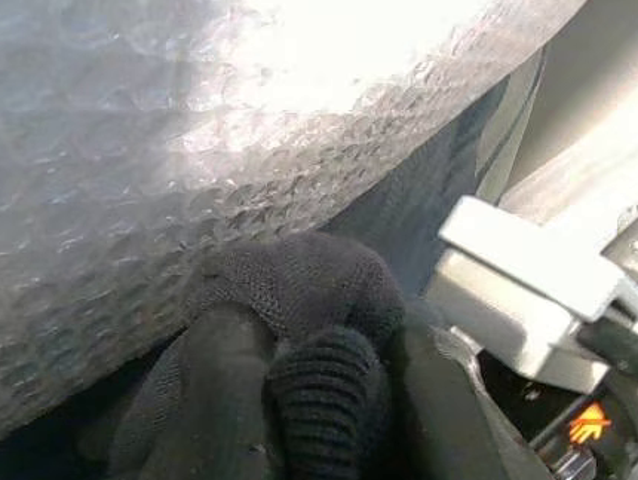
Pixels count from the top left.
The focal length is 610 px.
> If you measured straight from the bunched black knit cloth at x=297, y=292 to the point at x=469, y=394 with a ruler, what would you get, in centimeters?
Approximately 2.9 centimeters.
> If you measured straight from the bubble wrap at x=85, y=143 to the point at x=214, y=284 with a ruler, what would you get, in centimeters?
Approximately 3.0 centimeters.
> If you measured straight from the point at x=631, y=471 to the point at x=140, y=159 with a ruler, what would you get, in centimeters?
Approximately 14.6 centimeters.
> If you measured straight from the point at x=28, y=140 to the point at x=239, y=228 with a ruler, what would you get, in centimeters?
Approximately 6.2 centimeters.
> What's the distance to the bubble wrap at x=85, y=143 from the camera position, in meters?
Approximately 0.076 meters.
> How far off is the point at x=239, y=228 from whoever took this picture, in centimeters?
Approximately 12.8 centimeters.
